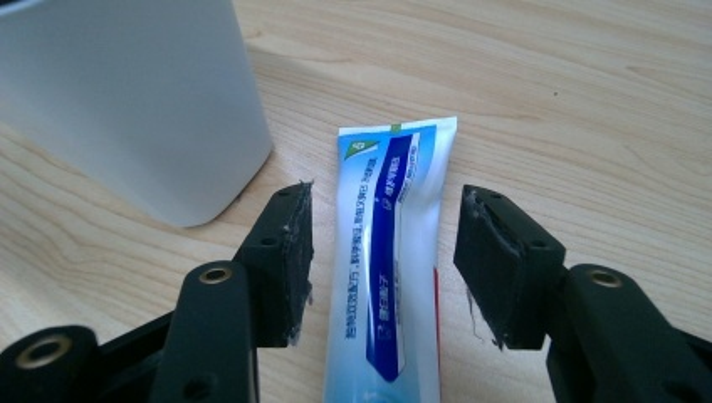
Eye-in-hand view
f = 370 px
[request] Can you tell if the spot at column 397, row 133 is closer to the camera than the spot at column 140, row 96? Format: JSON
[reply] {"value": false}
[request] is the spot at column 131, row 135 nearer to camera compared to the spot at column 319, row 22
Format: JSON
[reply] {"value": true}
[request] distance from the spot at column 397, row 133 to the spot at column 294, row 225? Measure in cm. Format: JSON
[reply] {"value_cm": 10.7}
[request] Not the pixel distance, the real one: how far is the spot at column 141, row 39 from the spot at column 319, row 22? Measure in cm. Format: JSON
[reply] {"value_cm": 16.6}
